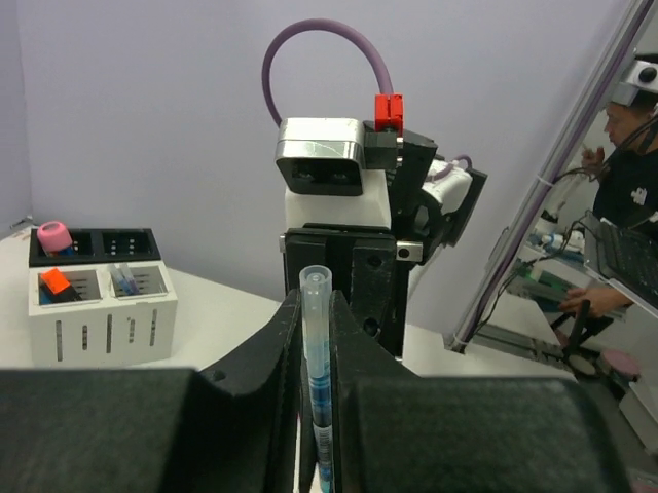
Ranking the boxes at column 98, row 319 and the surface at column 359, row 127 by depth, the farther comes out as the boxes at column 98, row 319.
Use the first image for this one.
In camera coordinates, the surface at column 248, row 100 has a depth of 765 millimetres.
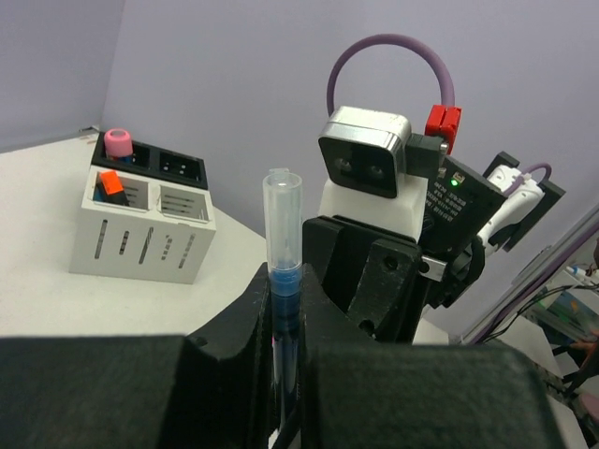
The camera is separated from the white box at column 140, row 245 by 549 millimetres.
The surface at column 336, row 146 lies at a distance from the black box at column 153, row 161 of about 552 millimetres.
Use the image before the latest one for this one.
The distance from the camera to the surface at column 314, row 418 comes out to 181 millimetres.
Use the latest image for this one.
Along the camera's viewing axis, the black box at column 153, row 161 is 646 millimetres out.
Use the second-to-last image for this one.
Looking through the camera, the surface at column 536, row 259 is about 828 millimetres away.
